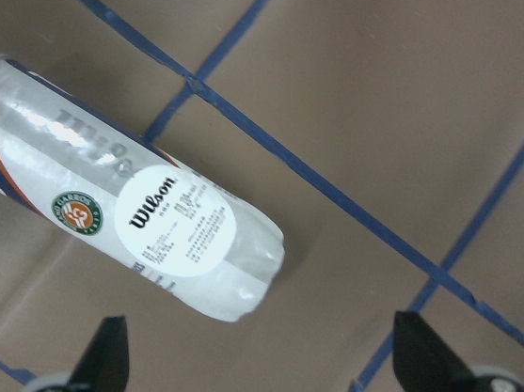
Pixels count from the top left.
- left/right distance from the fingertips to the can at [4, 124]
Use centimetres. Return JSON. Use signs: + is left.
- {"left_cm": 13.4}
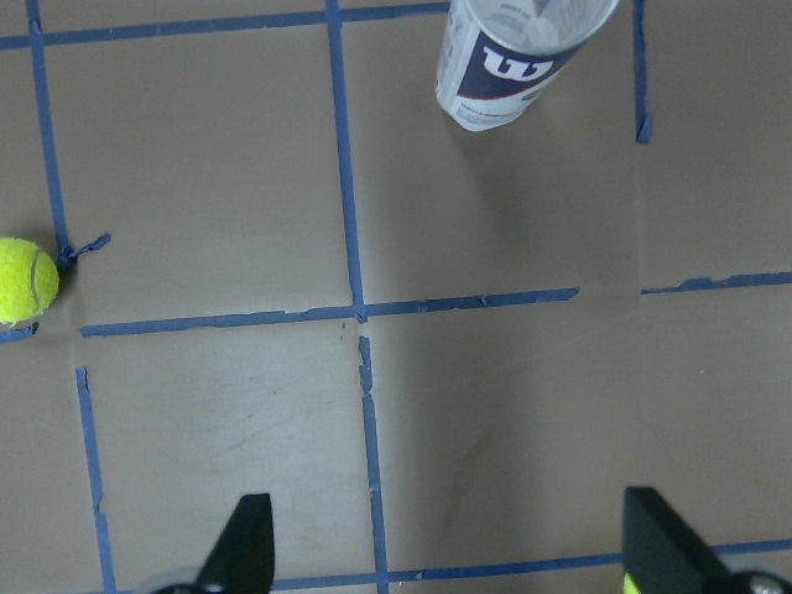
- left/right distance from the fingertips to the can at [507, 48]
Use centimetres. Return JSON. Count left as positive.
- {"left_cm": -3.9}
